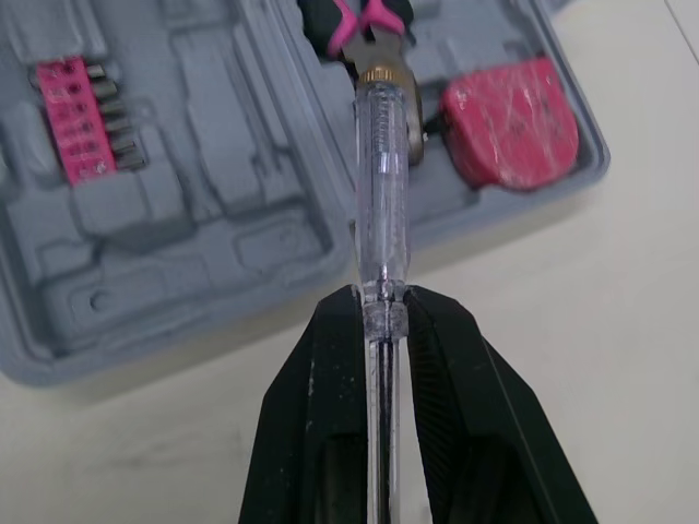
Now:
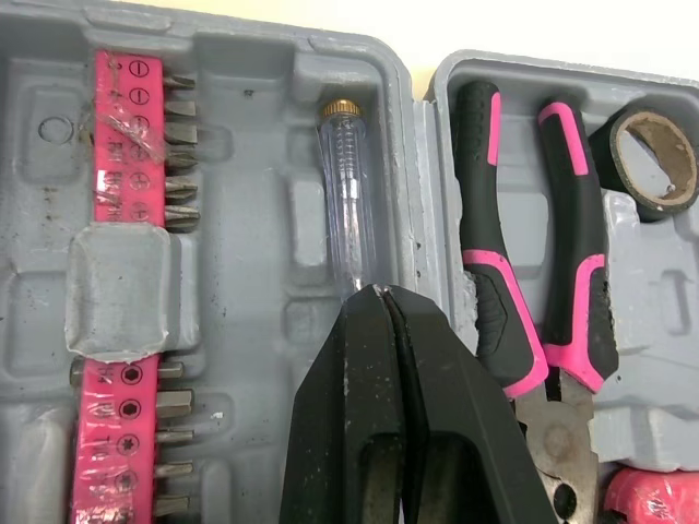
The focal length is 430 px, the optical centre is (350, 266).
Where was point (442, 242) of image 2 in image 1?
out of view
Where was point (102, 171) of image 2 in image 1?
out of view
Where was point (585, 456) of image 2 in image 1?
[403, 72]
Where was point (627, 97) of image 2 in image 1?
out of view
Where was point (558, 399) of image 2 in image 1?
[373, 40]
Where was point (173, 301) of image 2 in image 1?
[80, 25]
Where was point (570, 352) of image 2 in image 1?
[370, 7]
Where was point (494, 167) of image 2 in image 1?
out of view
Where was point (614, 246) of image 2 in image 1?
out of view
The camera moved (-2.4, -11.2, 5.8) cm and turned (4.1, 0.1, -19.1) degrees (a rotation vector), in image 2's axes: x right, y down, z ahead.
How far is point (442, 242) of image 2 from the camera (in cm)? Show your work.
Match in image 1: out of view, so can't triangulate
Estimated depth ≈ 12.1 cm
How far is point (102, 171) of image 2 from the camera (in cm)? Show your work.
Match in image 1: out of view, so can't triangulate
Estimated depth ≈ 10.1 cm
